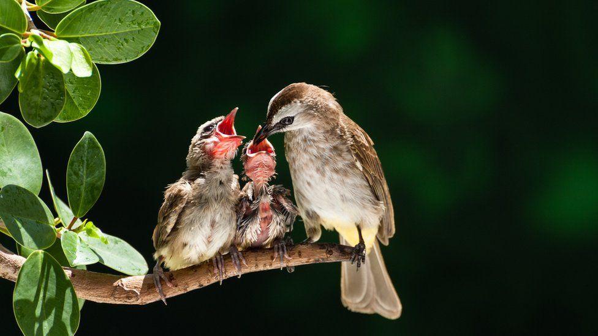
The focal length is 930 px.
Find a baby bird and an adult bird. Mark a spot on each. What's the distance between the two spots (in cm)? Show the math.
Baby bird: pixel (200, 204), depth ≈ 63.3 cm
Adult bird: pixel (337, 189), depth ≈ 69.7 cm
Difference across the image ≈ 9.7 cm
Depth difference = 69.7 - 63.3 = 6.4 cm
Straight-line distance = √(difference across the image² + depth difference²) = √(9.7² + 6.4²) = 11.6 cm
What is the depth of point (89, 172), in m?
0.529
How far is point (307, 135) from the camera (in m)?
0.698
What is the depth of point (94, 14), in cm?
49.4
